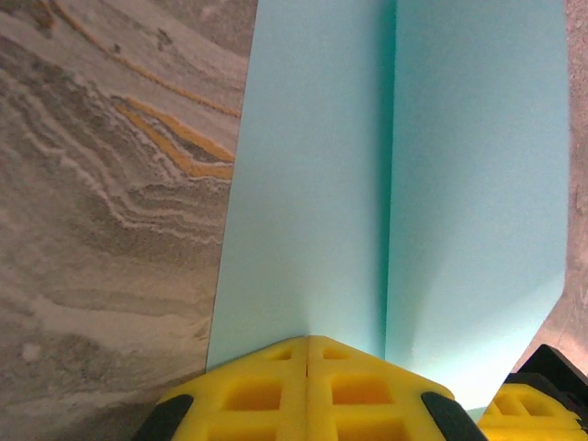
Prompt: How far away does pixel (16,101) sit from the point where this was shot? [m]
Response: Close to 0.044 m.

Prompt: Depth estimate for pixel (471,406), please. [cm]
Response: Approximately 11.7 cm.

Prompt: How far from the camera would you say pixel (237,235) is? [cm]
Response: 7.0 cm.

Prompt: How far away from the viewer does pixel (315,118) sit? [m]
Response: It's 0.074 m away.

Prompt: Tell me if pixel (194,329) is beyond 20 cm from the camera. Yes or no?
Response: no

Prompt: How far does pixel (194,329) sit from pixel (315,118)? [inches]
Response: Straight line: 1.9 in.

